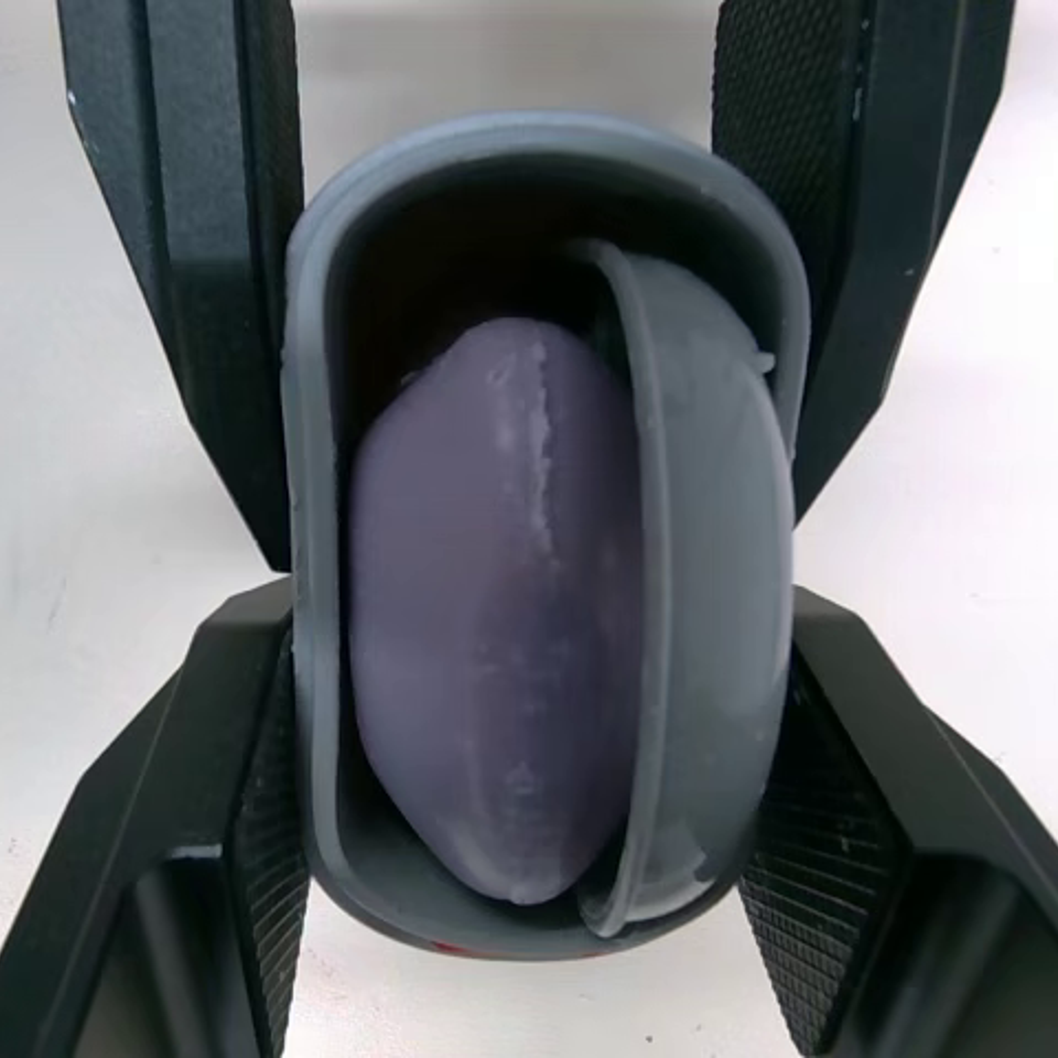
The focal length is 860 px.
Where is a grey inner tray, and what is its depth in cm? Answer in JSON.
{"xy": [695, 574], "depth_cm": 5.5}
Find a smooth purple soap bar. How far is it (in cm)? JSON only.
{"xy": [474, 640], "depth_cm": 5.7}
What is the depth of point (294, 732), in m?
0.069
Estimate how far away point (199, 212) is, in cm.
6.3
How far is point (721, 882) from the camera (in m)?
0.067
